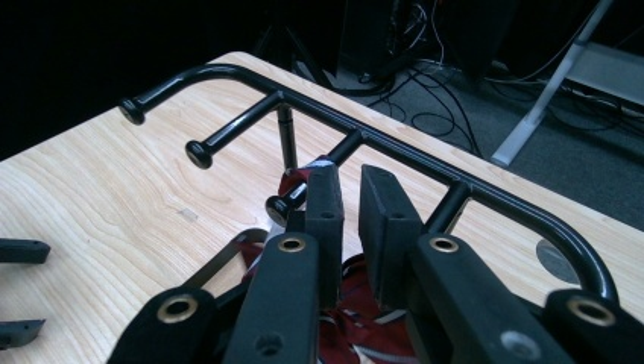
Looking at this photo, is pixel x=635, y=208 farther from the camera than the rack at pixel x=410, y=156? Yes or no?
yes
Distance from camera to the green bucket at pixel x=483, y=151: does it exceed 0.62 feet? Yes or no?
no green bucket visible
